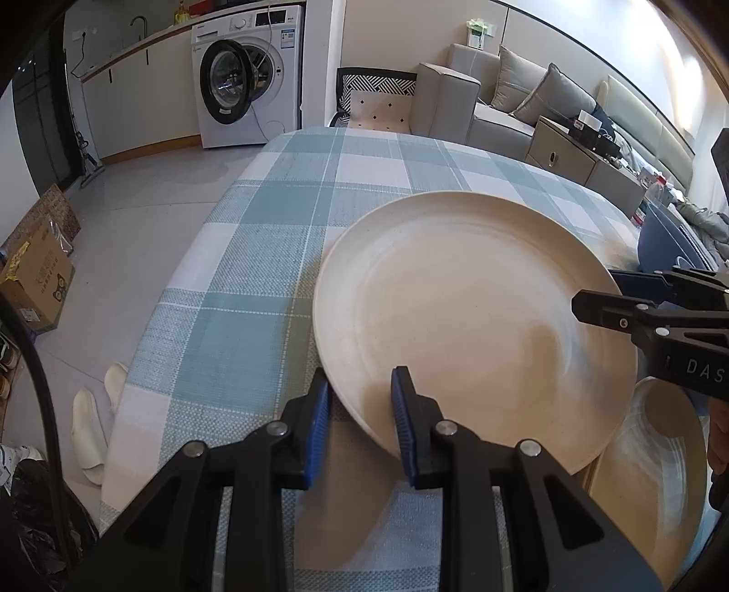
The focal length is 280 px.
does the point at column 203, row 267 sit closer to the lens than the point at column 268, row 191 does
Yes
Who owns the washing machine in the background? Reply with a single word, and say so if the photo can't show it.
Unknown
How big is the depth gap between the table at column 273, row 237 and the point at column 566, row 342? (Unit: centimeters) Leave out the unit.
5.9
How far away from the viewer does the large beige plate at column 474, row 318 sit? (Unit: centimeters) Leave out the unit.
15.5
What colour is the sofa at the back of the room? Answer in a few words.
Light grey
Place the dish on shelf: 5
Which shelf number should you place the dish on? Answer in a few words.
Shelf 5
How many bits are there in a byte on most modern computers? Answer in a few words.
Eight bits
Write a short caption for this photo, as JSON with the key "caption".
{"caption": "A gripper reaching toward tableware in a bright living space"}
